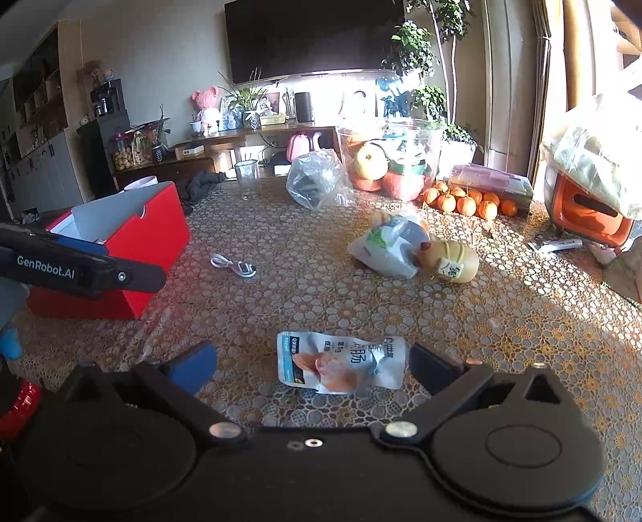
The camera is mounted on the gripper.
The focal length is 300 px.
(1) I'm wondering how far the spot at pixel (x=370, y=75) is from the white snack packet at (x=341, y=366).
Solution: Around 195.0 cm
(2) How far does the white snack packet at (x=341, y=366) lie from the point of view of this shot?
Solution: Around 23.6 cm
(3) Which of the spot at pixel (x=368, y=378) and the spot at pixel (x=295, y=143) is at the greater distance from the camera?
Solution: The spot at pixel (x=295, y=143)
(4) Say the depth of the spot at pixel (x=393, y=76).
Solution: Around 153.6 cm
(5) Estimate the distance between the camera and the spot at pixel (x=321, y=27).
Solution: Around 139.4 cm
(6) Need depth of the spot at pixel (x=494, y=355) from the camera.
Solution: Around 23.9 cm
(7) Quick one: depth of the spot at pixel (x=370, y=75)?
Solution: Around 159.7 cm
(8) Need depth of the spot at pixel (x=128, y=394) from the camera.
Solution: Around 7.3 cm
